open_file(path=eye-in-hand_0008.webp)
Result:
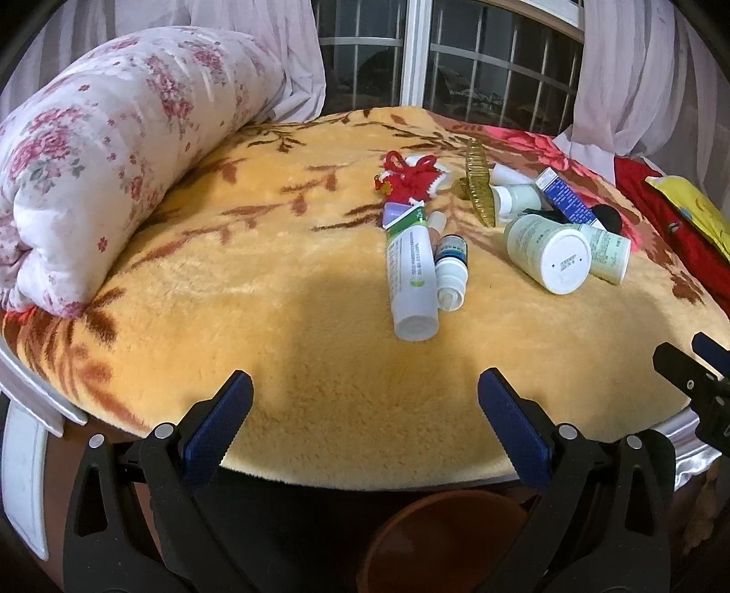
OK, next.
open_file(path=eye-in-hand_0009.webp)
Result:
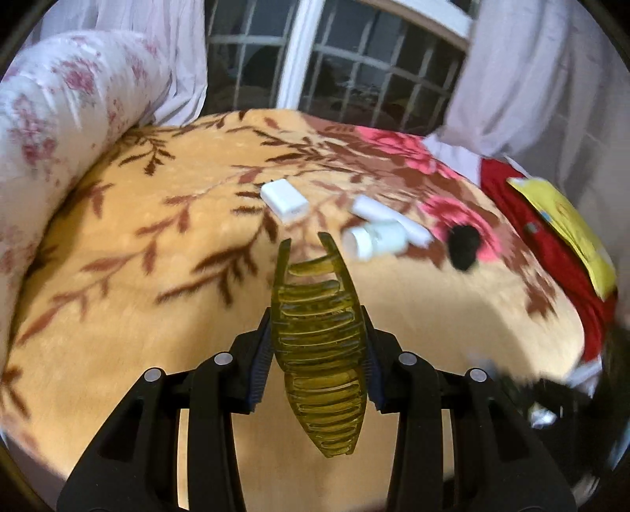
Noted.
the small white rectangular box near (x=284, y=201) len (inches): 2.4
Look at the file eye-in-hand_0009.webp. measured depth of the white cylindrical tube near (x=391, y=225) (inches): 10.7
